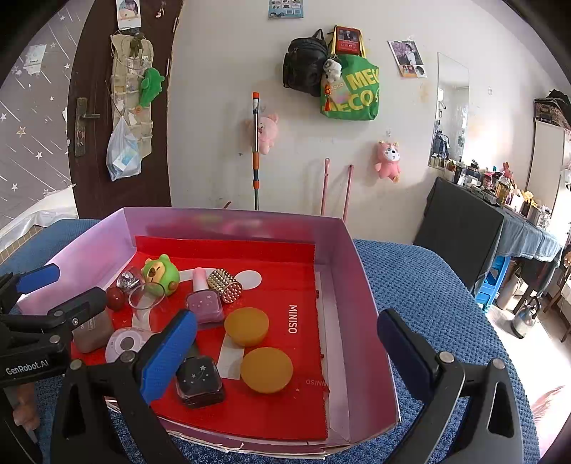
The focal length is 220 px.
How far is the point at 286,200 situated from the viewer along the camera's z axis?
4.471ft

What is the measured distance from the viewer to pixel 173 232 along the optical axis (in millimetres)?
268

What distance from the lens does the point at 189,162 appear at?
1273 millimetres

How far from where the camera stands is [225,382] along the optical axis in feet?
0.461

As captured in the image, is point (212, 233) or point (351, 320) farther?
point (212, 233)

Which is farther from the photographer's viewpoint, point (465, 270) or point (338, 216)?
point (338, 216)

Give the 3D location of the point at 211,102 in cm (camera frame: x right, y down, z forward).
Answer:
(-45.5, -88.3, 106.8)

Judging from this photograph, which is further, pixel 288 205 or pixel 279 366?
pixel 288 205

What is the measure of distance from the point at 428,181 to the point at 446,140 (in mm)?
344

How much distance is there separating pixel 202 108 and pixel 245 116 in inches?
11.41

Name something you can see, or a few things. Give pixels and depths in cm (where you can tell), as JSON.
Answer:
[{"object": "cluttered black table", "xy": [493, 228]}, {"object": "dark polish bottle", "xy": [200, 382], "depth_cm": 12.0}, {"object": "purple polish bottle", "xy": [204, 305], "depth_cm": 18.6}, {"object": "blue textured cloth", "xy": [428, 286], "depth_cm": 25.5}, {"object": "pink box", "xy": [364, 343], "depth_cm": 13.2}, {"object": "green bear toy", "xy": [161, 275], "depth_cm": 19.8}]

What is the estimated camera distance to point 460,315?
7.99 inches

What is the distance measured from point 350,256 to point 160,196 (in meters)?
1.437

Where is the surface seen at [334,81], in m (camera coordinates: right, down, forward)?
(0.243, -0.821, 0.837)

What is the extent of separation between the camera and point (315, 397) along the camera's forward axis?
0.438ft

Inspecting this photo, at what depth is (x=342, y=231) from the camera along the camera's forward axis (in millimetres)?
236

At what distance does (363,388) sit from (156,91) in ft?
4.402

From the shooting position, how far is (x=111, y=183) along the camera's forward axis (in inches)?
30.80
